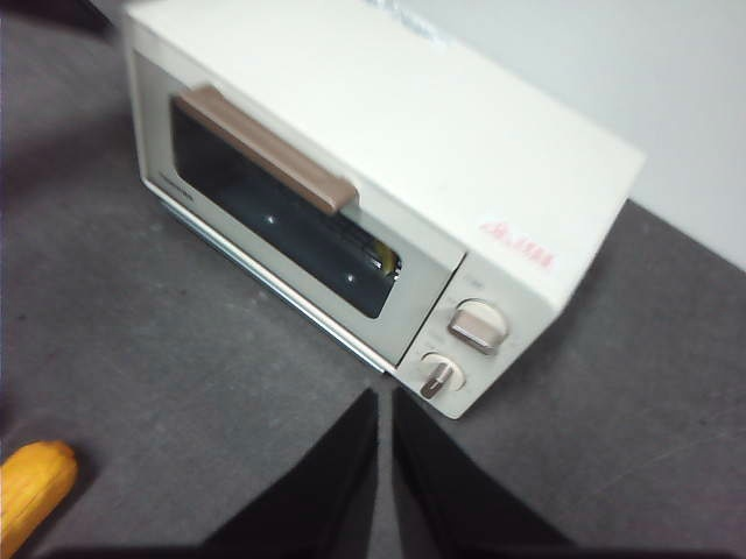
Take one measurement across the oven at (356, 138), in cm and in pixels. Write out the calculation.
Real span ≈ 26.5 cm
Edges: (261, 281), (431, 27)
Span in pixels = sqrt((431 - 261)^2 + (281 - 27)^2) = 306 px
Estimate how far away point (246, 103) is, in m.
0.342
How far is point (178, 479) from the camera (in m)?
0.380
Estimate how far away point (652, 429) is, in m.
0.521
